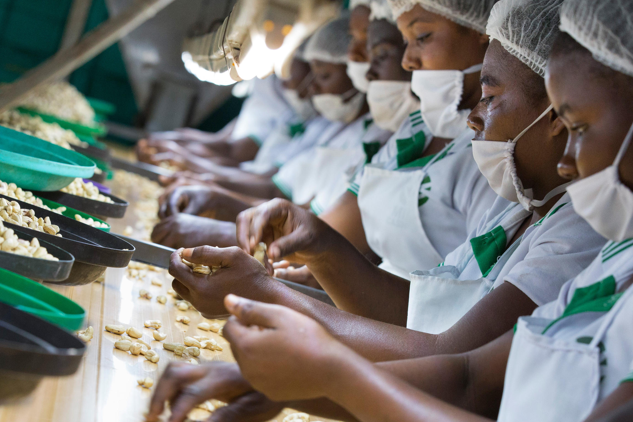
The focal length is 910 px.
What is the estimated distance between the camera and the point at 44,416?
1.13m

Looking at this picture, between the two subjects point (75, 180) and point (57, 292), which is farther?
point (75, 180)

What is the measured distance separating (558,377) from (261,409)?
17.2 inches

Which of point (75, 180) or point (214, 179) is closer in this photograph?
point (75, 180)

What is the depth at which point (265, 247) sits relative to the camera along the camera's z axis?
7.93ft

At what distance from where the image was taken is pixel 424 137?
9.54 ft

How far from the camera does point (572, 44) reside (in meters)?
1.50

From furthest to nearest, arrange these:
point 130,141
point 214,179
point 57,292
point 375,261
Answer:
point 130,141, point 214,179, point 375,261, point 57,292

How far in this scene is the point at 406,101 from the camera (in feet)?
10.2

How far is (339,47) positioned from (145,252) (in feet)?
6.33

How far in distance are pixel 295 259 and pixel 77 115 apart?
6.92 feet

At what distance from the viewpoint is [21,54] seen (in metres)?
6.06

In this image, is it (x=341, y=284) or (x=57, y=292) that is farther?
(x=341, y=284)

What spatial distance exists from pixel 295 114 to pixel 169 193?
8.27 ft

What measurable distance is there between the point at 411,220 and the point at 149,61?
149 inches

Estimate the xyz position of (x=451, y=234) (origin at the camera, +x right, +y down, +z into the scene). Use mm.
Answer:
(372, 66, 2558)

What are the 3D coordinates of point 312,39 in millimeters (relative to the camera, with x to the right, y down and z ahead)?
(-21, -765, 4135)

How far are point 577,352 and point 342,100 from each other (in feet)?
9.35

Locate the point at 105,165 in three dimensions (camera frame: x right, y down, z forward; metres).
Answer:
(-0.77, -0.17, 3.32)

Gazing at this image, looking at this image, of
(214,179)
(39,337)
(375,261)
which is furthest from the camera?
(214,179)

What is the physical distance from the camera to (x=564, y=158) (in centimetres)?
148

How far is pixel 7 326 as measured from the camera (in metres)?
1.08

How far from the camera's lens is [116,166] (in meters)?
4.06
